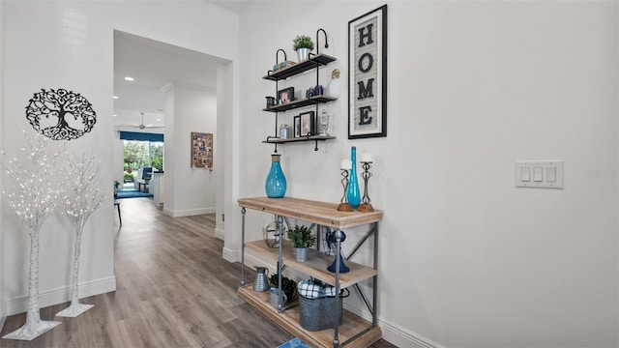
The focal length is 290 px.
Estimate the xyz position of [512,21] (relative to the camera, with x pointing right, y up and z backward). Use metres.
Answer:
(0.94, 0.70, -1.35)

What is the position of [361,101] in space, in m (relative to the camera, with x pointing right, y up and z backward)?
(0.36, 0.50, -2.02)

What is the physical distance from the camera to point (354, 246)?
81.7 inches

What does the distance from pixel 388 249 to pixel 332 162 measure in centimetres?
76

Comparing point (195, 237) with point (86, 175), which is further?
point (195, 237)

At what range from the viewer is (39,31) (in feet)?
7.27

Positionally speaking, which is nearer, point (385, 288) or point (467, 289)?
point (467, 289)

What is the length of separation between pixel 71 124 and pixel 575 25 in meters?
3.21

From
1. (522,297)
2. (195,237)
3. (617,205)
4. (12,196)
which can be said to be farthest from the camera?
(195,237)

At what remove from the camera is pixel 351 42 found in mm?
2072

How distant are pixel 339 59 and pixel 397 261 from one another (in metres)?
1.47

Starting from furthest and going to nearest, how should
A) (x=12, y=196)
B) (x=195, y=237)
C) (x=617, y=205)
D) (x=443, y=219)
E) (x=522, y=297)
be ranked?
(x=195, y=237) → (x=12, y=196) → (x=443, y=219) → (x=522, y=297) → (x=617, y=205)

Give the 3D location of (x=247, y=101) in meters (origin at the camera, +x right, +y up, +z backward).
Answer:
(-0.68, 0.79, -3.18)

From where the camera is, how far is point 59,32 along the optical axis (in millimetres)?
2289

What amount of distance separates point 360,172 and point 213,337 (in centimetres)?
145

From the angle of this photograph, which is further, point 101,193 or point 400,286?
point 101,193

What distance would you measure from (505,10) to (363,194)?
1.24 m

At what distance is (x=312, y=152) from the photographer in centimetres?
243

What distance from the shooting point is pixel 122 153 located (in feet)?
39.2

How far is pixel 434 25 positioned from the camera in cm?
165

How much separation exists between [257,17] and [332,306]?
282 cm

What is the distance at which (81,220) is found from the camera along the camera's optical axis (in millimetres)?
2324

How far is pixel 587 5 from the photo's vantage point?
1.16m
